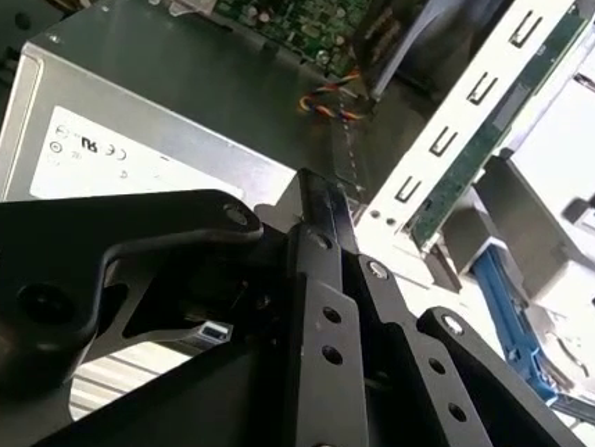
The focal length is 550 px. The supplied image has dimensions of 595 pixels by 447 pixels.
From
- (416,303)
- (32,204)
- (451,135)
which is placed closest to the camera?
(32,204)

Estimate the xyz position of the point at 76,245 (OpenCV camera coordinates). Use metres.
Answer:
(-0.033, 0.003, 0.082)

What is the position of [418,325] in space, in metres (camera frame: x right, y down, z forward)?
(0.025, 0.021, 0.115)

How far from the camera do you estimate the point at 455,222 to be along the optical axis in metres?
0.406

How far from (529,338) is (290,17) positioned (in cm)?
23.0

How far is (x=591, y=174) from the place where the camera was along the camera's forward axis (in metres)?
0.384

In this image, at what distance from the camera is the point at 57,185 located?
223 millimetres

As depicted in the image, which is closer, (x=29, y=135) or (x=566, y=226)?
(x=29, y=135)

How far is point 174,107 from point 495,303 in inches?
9.44

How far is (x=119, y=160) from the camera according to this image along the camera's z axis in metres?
0.216

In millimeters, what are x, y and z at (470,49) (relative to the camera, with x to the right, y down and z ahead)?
(59, -59, 186)

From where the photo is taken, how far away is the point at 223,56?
288 millimetres

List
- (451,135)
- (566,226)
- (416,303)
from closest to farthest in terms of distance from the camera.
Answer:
1. (451,135)
2. (416,303)
3. (566,226)

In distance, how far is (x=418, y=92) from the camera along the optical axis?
20.3cm

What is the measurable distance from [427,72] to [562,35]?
0.393 feet

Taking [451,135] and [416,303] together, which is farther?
[416,303]

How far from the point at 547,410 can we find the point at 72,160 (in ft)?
0.618

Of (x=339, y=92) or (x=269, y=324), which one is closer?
(x=269, y=324)

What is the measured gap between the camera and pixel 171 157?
0.216 metres

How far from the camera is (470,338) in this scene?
113 millimetres

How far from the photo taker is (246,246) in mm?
108

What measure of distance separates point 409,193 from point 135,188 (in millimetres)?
110

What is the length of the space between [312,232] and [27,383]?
0.068m
